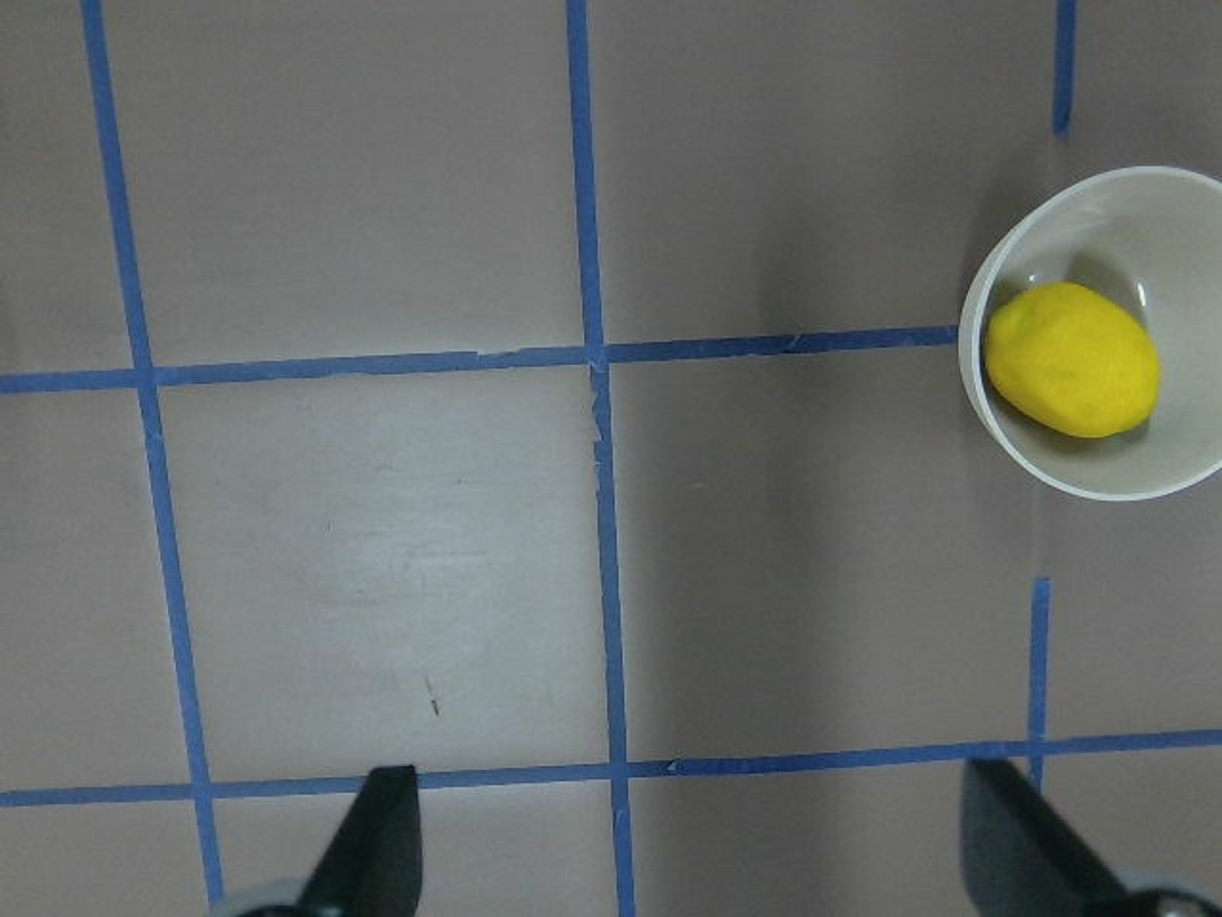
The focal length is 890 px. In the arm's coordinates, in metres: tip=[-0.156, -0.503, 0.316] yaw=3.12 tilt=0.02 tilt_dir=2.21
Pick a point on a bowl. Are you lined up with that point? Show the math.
Bowl: at (1188, 459)
Going straight down, the gripper lands at: (634, 488)
Offset right in the image ≈ 0.264 m
Offset up in the image ≈ 0.019 m
Image right, in the arm's axes = (cos(yaw), sin(yaw)) = (cos(3.12), sin(3.12)) = (-1.000, 0.022)
Image up, in the arm's axes = (-sin(yaw), cos(yaw)) = (-0.022, -1.000)
Move = offset right × image right + offset up × image up = 0.264 × (-1.000, 0.022) + 0.019 × (-0.022, -1.000) = (-0.264, -0.013) m
Target = tip + move = (-0.156, -0.503) + (-0.264, -0.013) = (-0.420, -0.516) m
Distance to move = √((-0.264)² + (-0.013)²) = 0.264 m
Lined up (within 0.02 m)? 0.264 ≥ 0.02, so no
